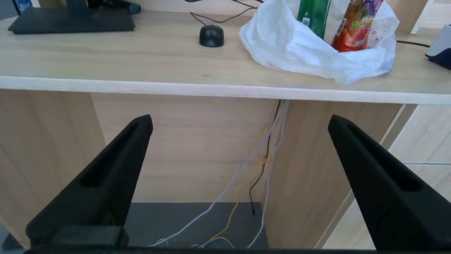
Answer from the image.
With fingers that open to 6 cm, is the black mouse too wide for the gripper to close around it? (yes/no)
No.

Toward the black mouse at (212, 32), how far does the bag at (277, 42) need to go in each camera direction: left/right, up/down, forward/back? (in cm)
10.8 left, 6.1 up, 9.9 forward

